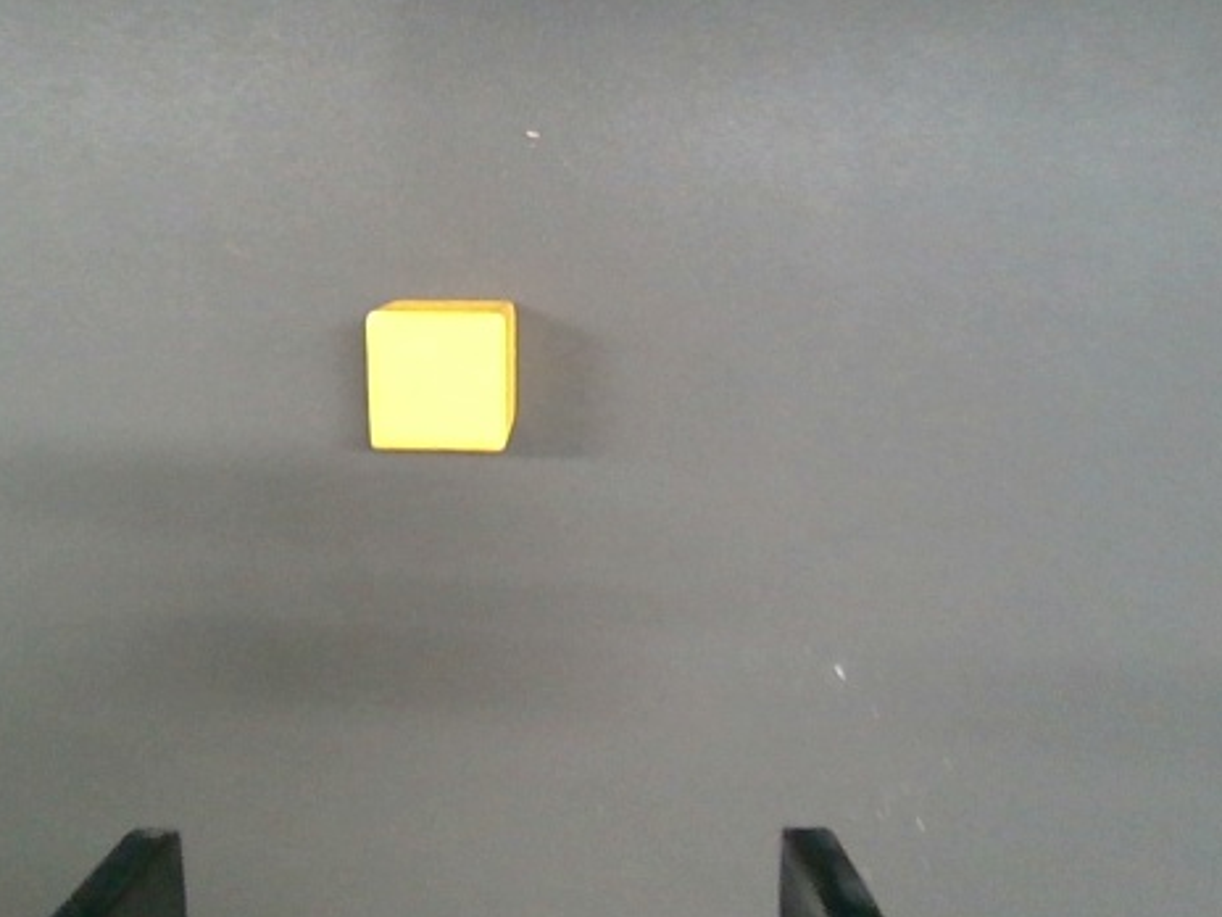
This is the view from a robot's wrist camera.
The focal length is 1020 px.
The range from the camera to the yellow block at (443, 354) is 364 mm.
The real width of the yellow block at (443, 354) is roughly 52 mm.
